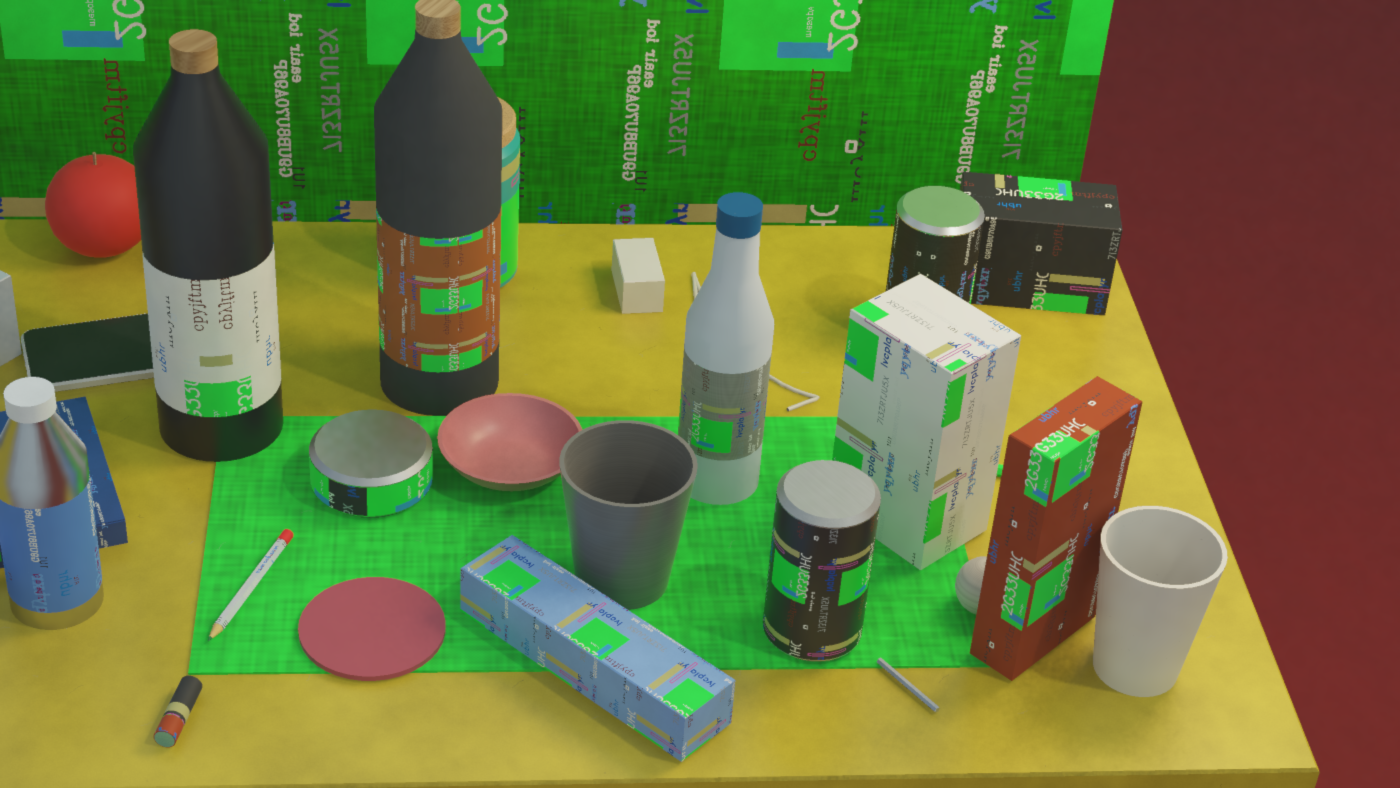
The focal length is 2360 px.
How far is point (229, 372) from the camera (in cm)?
162.3
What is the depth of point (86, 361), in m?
1.74
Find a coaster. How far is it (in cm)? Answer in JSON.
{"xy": [371, 628], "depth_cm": 153.5}
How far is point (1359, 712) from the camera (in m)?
2.47
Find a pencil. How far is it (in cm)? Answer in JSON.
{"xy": [251, 582], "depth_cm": 155.8}
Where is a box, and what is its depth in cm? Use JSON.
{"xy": [638, 275], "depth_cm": 183.5}
